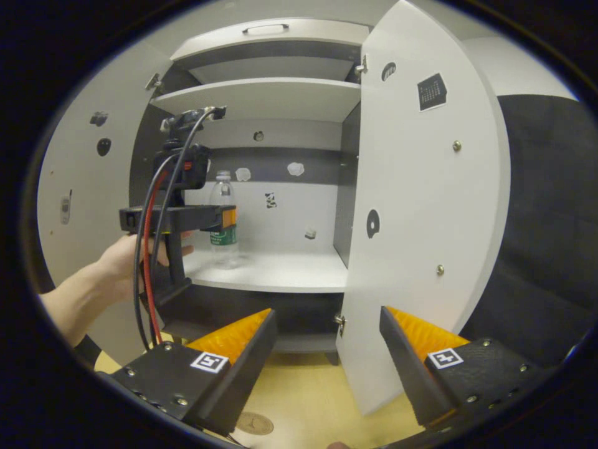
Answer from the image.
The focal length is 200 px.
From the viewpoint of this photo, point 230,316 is 525 millimetres away.
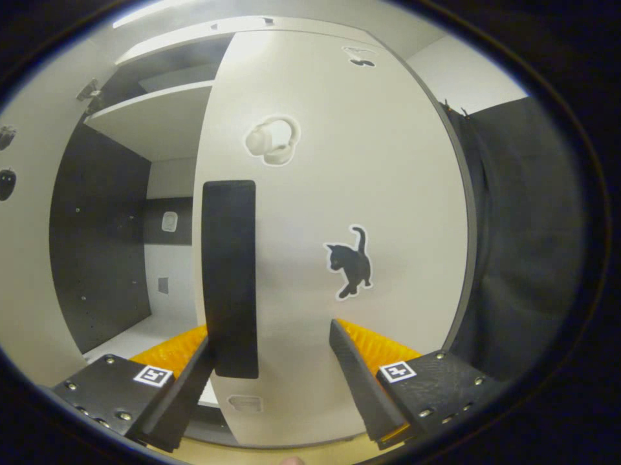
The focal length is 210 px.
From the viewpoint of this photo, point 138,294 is 312 millimetres away.
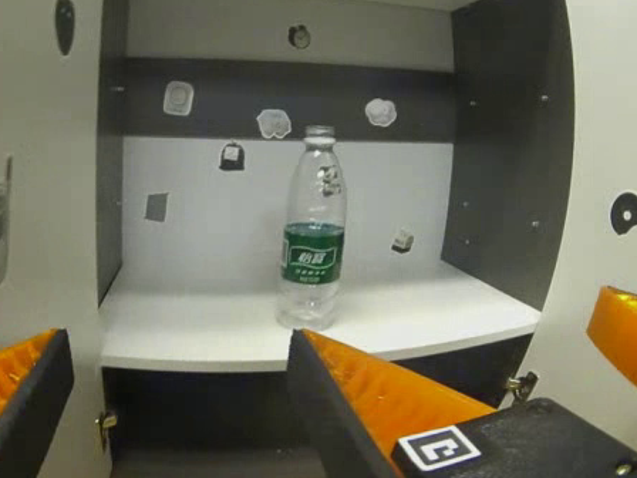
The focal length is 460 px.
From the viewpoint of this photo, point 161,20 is 511 millimetres away.
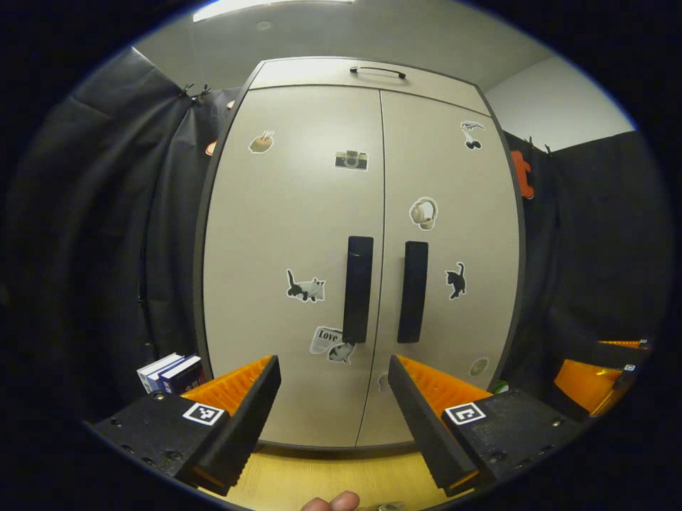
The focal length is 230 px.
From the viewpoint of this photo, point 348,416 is 283 millimetres away.
